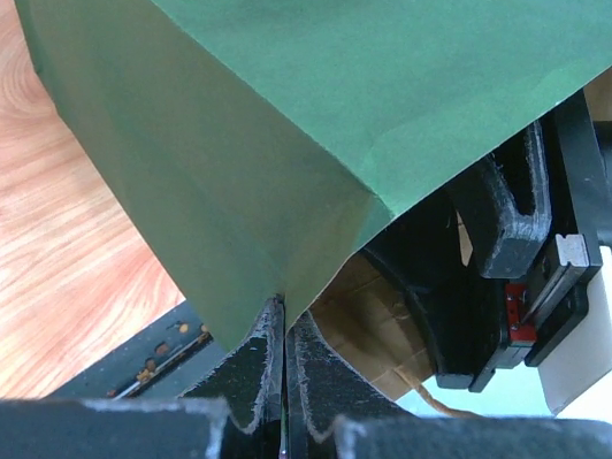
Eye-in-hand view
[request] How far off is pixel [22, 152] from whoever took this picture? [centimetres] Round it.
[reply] 29cm
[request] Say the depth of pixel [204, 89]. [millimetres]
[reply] 126mm
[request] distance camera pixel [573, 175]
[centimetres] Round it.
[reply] 14cm
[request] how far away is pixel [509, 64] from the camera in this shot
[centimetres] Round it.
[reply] 11cm
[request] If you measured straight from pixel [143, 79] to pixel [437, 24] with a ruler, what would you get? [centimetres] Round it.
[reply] 9cm
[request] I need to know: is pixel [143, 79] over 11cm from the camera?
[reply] yes
